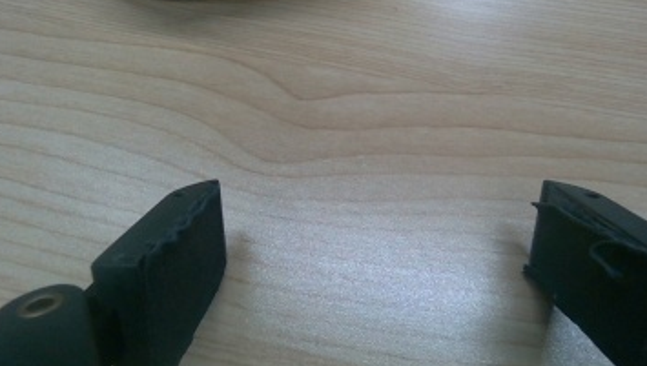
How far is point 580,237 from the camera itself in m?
0.073

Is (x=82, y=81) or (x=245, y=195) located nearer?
(x=245, y=195)

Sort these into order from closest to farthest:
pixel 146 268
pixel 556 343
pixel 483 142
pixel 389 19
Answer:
pixel 146 268 < pixel 556 343 < pixel 483 142 < pixel 389 19

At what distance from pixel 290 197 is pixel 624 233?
80 millimetres

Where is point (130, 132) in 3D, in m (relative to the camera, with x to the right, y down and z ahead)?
(-0.061, -0.016, 0.128)

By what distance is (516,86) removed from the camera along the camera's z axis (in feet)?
0.424

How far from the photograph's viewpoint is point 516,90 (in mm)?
129

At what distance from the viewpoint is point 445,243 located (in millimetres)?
108

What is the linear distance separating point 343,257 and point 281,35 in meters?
0.084

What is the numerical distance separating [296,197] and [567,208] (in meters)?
0.069

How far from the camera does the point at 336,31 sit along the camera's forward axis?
143 mm

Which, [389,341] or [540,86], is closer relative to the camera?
[389,341]

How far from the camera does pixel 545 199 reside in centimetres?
8.4

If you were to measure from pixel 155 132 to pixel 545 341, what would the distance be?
0.127 m

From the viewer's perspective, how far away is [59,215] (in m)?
0.117

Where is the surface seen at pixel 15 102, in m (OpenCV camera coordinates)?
(-0.102, -0.027, 0.136)

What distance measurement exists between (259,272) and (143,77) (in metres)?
0.081

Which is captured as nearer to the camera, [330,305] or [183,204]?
[183,204]

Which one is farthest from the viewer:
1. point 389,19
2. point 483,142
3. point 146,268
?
point 389,19

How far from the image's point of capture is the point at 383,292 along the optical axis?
0.339ft

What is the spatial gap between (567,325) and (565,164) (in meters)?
0.047

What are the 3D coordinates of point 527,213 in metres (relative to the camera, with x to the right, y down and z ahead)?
(0.059, 0.009, 0.112)

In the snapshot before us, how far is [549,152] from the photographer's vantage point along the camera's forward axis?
0.119m
